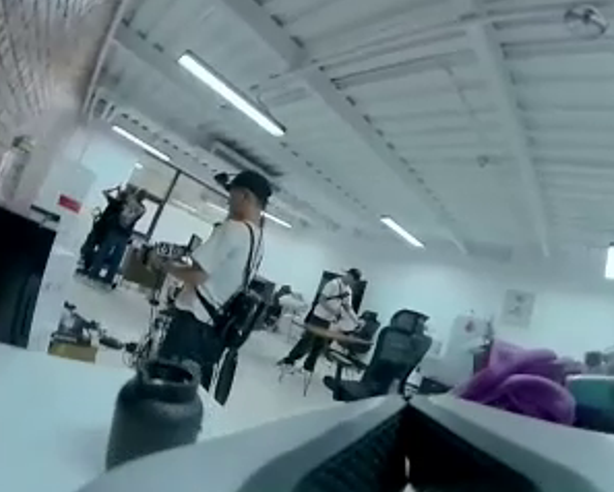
What's the camera's distance to the kettle at pixel <156, 414>?
Options: 0.41m | 0.86m
0.41m
Compute the depth of the spot at <459, 294> in camera coordinates.
Options: 2.06m | 4.13m | 2.92m | 5.86m
4.13m
When you look at this photo, can you tell me which of the two, the spot at <230, 123> or the spot at <193, 282>, is positioned farther away from the camera that took it?
Options: the spot at <193, 282> | the spot at <230, 123>
the spot at <230, 123>
How much distance separates the camera from the spot at <480, 207>?
Options: 3.69m | 2.42m
3.69m
